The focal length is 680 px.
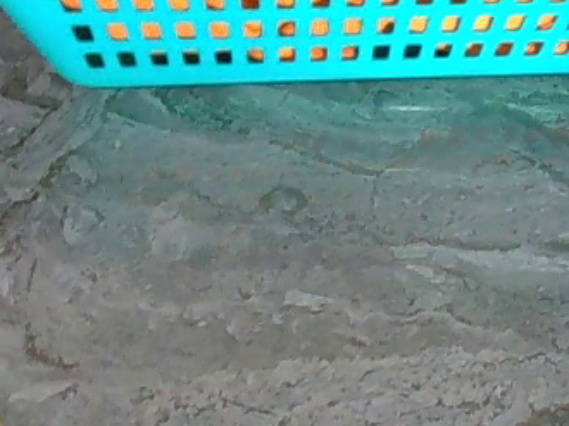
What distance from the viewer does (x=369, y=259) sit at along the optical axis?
0.647 feet

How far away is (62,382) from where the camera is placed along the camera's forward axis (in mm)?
177

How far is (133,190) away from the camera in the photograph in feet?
0.707

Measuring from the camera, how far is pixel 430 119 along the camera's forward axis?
0.232m

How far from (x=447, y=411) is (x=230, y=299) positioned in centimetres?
6.5

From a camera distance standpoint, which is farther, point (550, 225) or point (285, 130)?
point (285, 130)

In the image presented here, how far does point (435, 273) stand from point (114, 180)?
0.342ft

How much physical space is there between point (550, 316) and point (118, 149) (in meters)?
0.145

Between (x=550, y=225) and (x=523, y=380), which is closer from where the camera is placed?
(x=523, y=380)

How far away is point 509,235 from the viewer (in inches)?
7.90

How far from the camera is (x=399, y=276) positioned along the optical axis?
19.3 centimetres

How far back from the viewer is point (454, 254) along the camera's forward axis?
0.197 m

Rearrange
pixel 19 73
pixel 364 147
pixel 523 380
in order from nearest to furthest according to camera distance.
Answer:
1. pixel 523 380
2. pixel 364 147
3. pixel 19 73

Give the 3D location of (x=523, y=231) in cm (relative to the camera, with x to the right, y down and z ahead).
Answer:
(7.3, 0.6, 20.1)

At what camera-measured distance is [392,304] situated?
18.8cm

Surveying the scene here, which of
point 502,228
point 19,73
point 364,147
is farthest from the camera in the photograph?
point 19,73

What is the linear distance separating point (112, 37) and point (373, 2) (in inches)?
3.25

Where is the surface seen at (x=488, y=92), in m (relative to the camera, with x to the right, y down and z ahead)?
(0.074, -0.044, 0.239)

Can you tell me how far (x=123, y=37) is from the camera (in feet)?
0.705

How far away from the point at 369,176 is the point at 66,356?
4.08 inches

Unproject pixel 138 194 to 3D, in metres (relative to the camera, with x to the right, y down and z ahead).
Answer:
(-0.045, -0.006, 0.214)

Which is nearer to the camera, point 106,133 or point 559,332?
point 559,332

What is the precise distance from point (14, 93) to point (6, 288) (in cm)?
8.3
